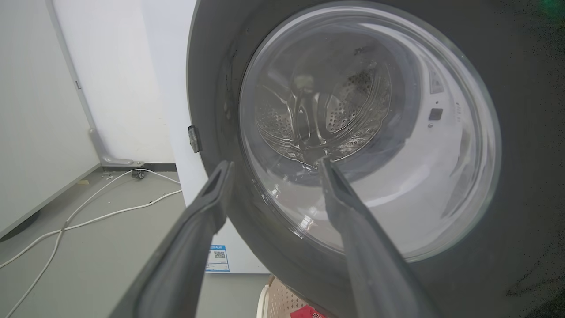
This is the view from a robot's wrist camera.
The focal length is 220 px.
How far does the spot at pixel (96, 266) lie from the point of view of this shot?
about 26.2 inches

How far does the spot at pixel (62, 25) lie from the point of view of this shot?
about 32.6 inches

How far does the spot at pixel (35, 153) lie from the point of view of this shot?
about 30.3 inches

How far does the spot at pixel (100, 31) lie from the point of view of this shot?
about 33.2 inches

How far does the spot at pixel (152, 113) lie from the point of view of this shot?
about 39.9 inches

